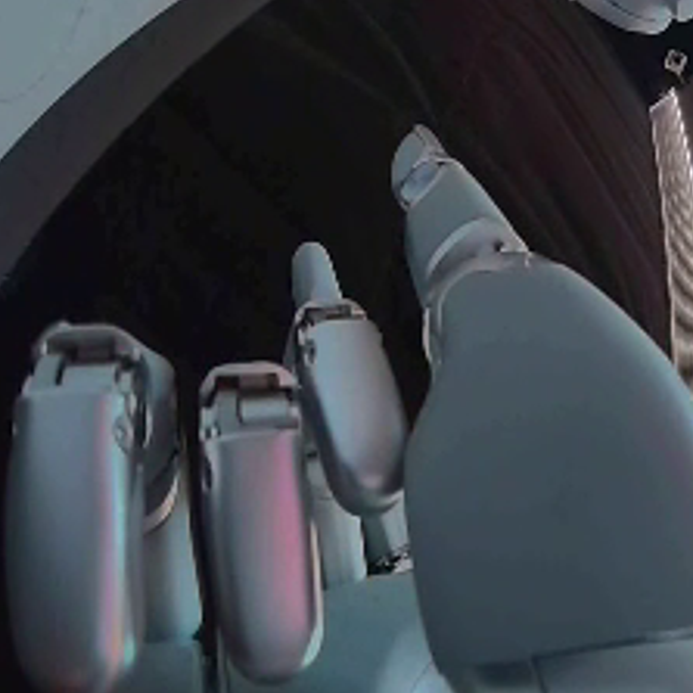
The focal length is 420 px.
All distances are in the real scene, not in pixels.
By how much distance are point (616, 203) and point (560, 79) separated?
506 millimetres

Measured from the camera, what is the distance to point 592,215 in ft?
4.368

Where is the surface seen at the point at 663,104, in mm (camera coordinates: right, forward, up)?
(2094, 2094, 1336)

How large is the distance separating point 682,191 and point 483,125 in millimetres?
1579

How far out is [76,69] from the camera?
0.191m

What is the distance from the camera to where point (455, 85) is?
1059 millimetres

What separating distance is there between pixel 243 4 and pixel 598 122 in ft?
6.122

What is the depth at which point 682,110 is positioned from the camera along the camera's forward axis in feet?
6.469

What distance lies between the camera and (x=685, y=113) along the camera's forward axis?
76.54 inches

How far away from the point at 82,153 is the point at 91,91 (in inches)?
1.78

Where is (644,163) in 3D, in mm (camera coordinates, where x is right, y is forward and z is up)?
(1648, 1858, 836)

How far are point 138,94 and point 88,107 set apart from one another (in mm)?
62

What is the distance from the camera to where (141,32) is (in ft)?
0.784

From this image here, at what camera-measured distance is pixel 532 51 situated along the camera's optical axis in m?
1.422

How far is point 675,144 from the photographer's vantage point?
1.895 m

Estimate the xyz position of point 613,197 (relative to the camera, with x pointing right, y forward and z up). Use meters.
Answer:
(1.119, 1.485, 0.513)

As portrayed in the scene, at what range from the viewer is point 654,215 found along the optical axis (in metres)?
1.730
